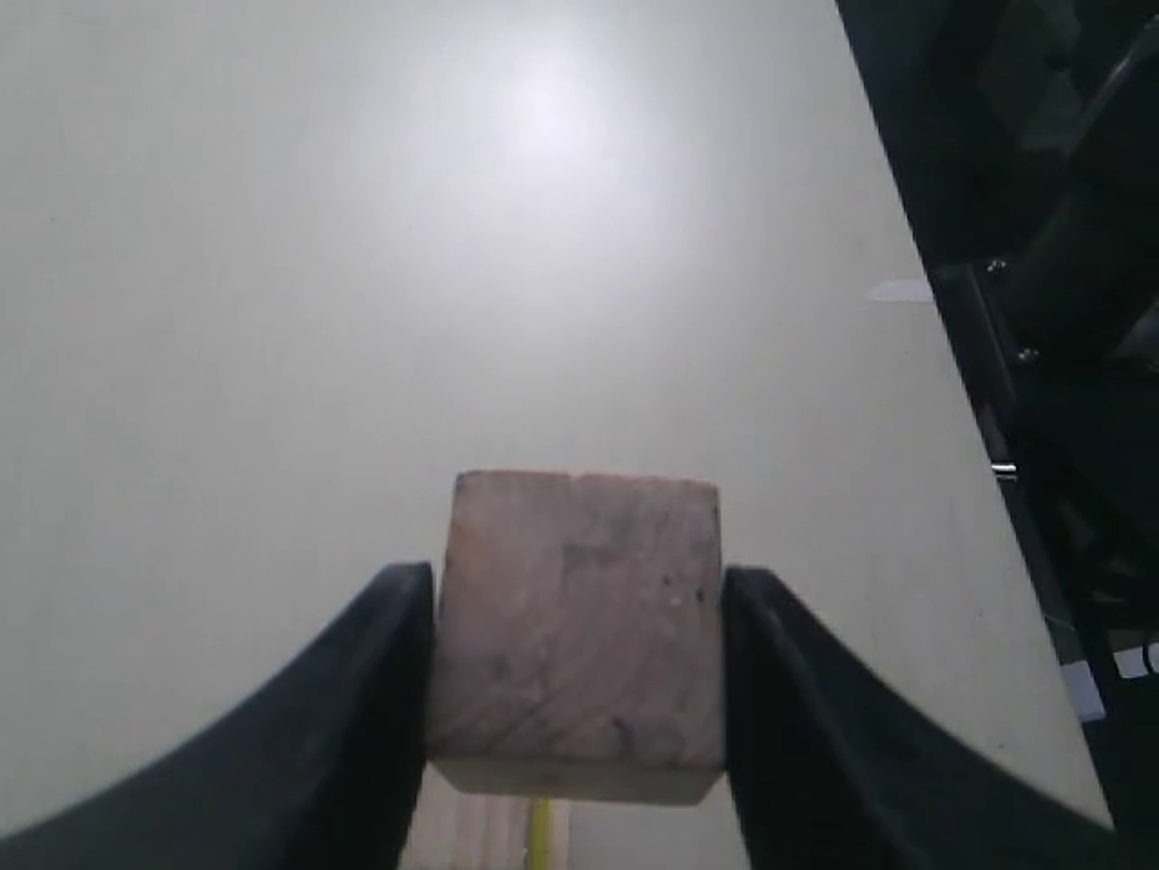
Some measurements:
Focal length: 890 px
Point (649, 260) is 0.0 cm above the work surface.
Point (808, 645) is 29.5 cm above the work surface.
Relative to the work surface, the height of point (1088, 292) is 8.4 cm.
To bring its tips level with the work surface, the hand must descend 27.5 cm.
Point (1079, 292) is 8.2 cm above the work surface.
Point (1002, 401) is 1.8 cm above the work surface.
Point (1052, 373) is 2.9 cm above the work surface.
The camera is 38.8 cm above the work surface.
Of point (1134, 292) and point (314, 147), point (314, 147) is lower.
